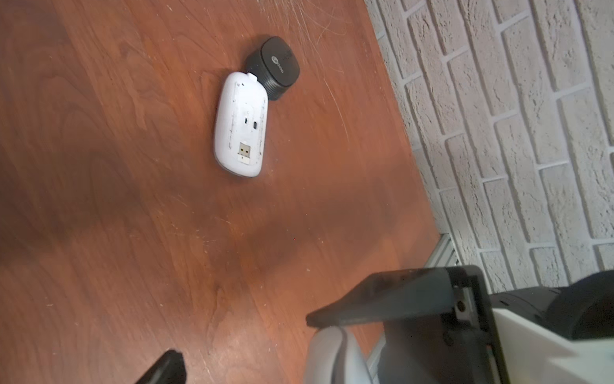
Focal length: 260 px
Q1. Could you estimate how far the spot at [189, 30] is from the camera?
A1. 28.6 centimetres

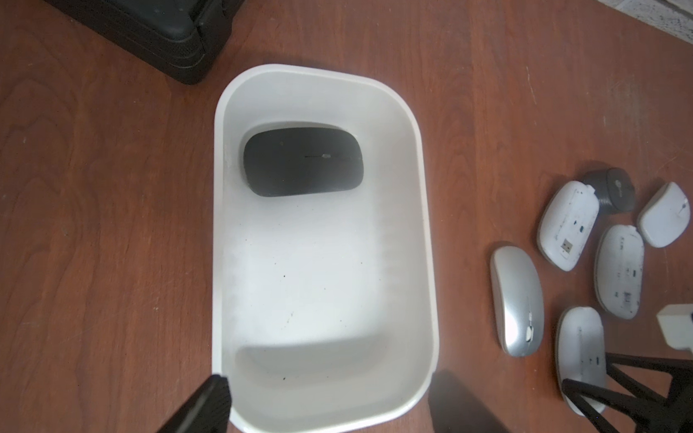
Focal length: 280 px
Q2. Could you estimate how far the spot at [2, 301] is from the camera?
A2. 18.4 centimetres

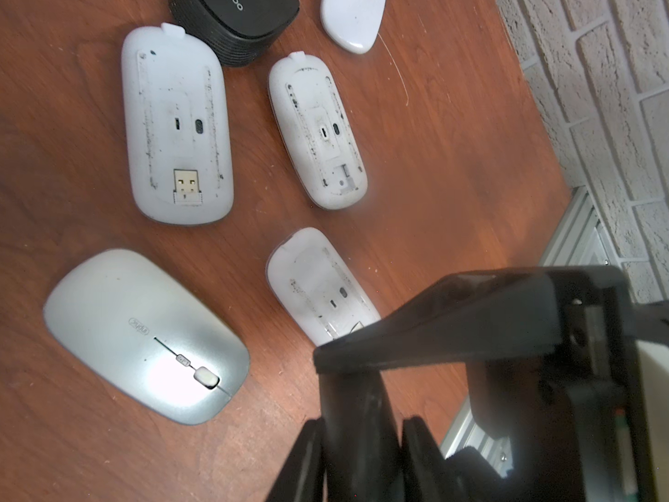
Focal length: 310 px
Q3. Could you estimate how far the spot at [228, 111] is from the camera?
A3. 23.5 centimetres

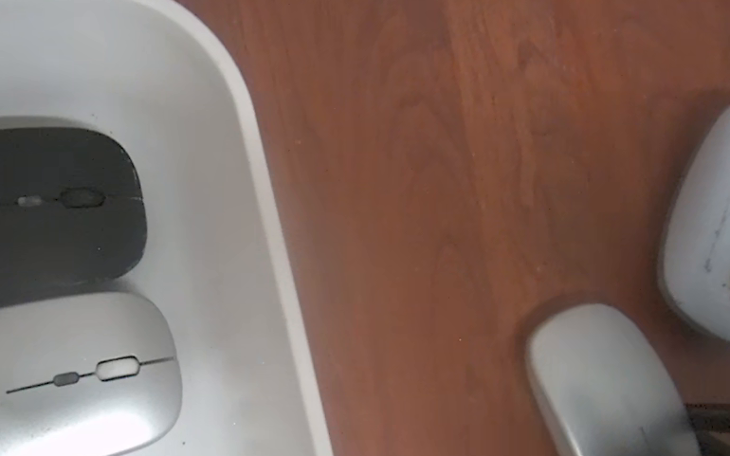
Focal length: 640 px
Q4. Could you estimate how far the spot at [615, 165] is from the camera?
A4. 35.2 centimetres

